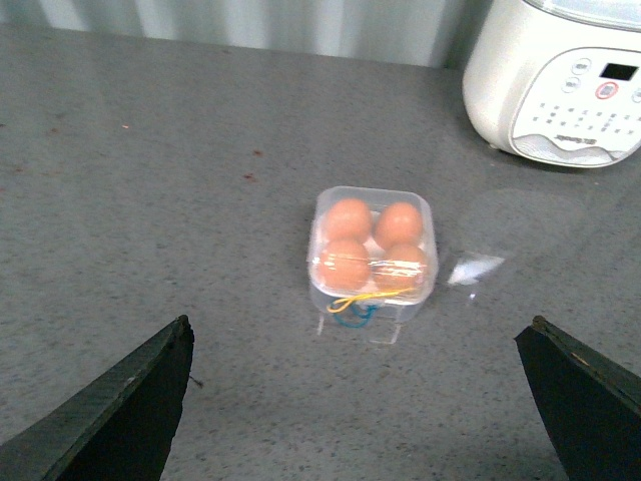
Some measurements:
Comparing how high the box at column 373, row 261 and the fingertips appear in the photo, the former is higher.
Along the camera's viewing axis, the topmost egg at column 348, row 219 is 323 millimetres out.
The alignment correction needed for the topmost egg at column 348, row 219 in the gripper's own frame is 14 millimetres to the right and 74 millimetres down.
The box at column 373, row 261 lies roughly 206 millimetres from the fingertips.
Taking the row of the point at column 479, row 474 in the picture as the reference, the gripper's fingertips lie above it.
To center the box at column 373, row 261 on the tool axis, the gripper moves 32 millimetres to the right and 93 millimetres down.
